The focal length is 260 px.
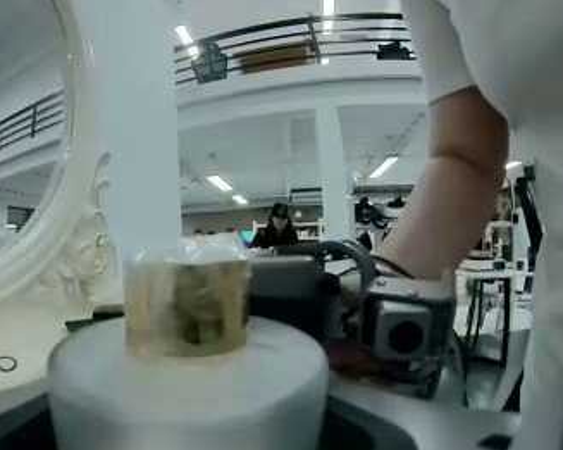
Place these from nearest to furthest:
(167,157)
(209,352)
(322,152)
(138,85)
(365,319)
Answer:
(209,352)
(365,319)
(138,85)
(167,157)
(322,152)

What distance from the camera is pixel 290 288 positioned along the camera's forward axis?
11.9 centimetres

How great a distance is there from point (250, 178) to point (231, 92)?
213.6cm

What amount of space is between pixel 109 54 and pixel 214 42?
353.0cm

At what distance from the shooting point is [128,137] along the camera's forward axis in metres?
0.553

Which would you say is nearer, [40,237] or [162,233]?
[40,237]

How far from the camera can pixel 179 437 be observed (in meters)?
0.051

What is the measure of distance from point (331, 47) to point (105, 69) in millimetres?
3584

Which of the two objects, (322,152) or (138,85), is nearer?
(138,85)

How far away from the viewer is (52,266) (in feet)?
0.924

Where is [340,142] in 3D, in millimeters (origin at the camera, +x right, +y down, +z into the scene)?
(631, -851, 2824)

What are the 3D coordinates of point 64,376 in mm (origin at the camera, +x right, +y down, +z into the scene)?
(-64, 49, 53)

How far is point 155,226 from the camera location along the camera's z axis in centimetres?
69.8

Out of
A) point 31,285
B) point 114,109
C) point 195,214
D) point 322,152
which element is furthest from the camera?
point 195,214

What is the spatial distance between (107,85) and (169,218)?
48.1 cm

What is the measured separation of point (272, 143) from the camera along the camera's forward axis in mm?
3836

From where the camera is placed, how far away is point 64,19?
1.028 feet

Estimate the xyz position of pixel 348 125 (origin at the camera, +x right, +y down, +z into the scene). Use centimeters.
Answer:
(89.3, -125.4, 341.9)

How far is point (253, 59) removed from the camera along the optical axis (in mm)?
3248

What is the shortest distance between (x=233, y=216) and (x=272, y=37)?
308.4 cm

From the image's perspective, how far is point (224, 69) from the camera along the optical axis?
3.230m

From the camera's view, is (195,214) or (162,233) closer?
(162,233)
